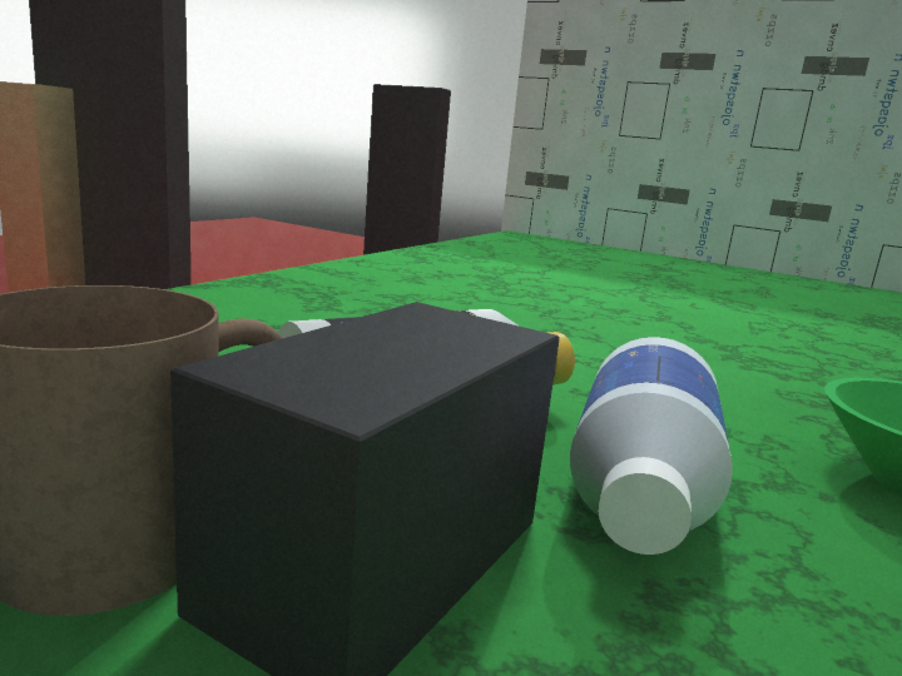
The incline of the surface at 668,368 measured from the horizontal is 4°.
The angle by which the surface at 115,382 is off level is 89°.
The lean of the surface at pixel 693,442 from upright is 41°.
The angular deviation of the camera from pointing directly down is 74°.
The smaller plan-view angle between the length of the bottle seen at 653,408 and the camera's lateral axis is 72°.
